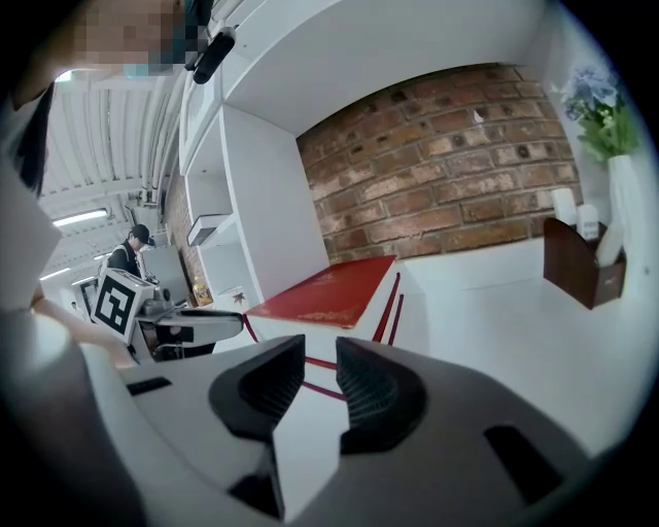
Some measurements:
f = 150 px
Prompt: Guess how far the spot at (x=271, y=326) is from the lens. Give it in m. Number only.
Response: 0.177

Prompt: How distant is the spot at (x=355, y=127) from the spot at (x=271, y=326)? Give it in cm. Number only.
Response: 52.3

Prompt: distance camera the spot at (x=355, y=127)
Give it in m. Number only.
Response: 0.356

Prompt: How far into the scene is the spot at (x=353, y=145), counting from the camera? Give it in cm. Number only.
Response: 37.8

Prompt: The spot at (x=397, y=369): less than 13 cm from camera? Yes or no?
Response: yes

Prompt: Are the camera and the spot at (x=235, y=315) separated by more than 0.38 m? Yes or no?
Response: no

